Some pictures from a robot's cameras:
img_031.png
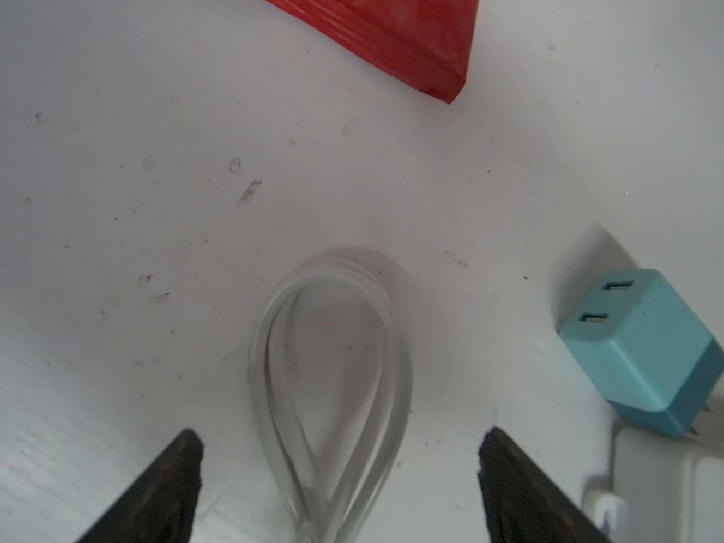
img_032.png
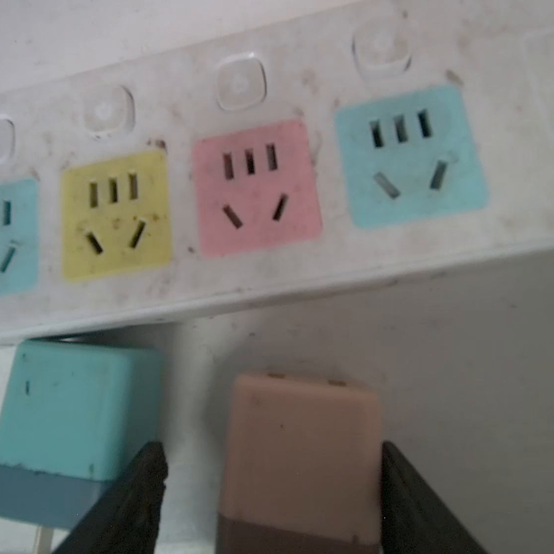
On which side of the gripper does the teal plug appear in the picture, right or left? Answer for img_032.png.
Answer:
Left.
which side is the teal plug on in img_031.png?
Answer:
Right.
